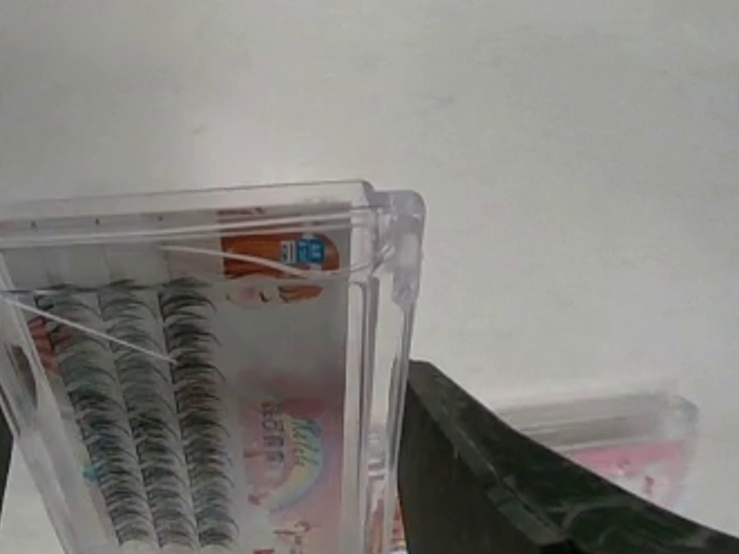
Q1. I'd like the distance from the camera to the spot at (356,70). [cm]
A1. 22.3 cm

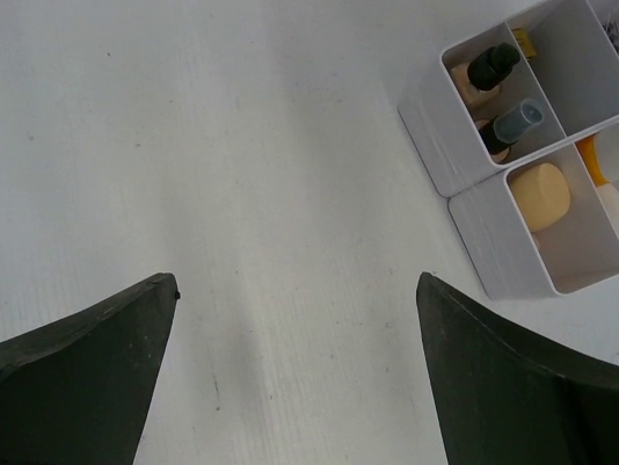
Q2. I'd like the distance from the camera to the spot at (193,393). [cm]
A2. 28.5 cm

